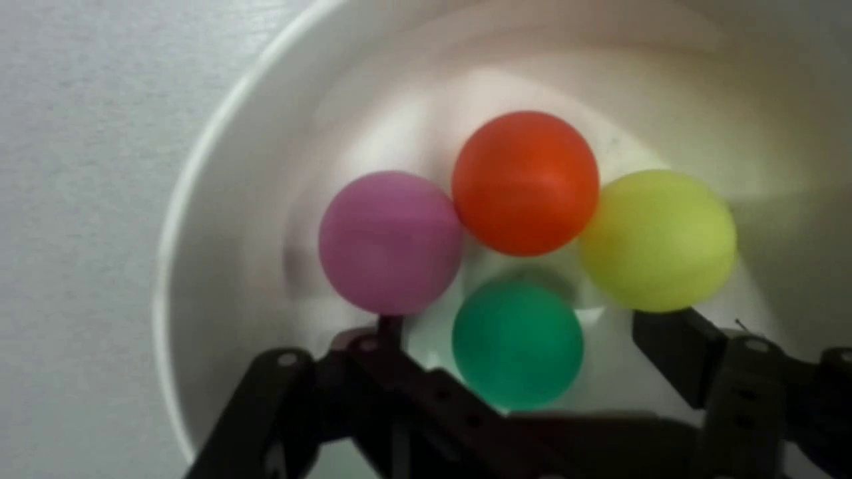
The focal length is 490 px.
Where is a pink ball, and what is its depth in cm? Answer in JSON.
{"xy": [391, 243], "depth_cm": 12.9}
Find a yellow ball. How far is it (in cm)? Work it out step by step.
Pixel: (658, 241)
Edge pixels: (657, 169), (657, 312)
Size in the image = 312 - 169 = 143 px
Real size ≈ 3.9 cm
Distance = focal length * real size / size in the image = 490 * 3.9 / 143 = 13.4 cm
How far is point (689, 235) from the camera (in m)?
0.123
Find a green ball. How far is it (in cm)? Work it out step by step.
Pixel: (518, 344)
Edge pixels: (453, 356), (580, 326)
Size in the image = sqrt((580 - 453)^2 + (356 - 326)^2) = 130 px
Real size ≈ 3.9 cm
Distance = focal length * real size / size in the image = 490 * 3.9 / 130 = 14.7 cm
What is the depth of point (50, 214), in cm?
17.3
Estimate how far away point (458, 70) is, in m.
0.142
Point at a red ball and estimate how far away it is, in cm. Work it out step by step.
Pixel: (525, 183)
Edge pixels: (473, 236), (578, 131)
Size in the image = sqrt((578 - 473)^2 + (236 - 131)^2) = 148 px
Real size ≈ 3.8 cm
Distance = focal length * real size / size in the image = 490 * 3.8 / 148 = 12.6 cm
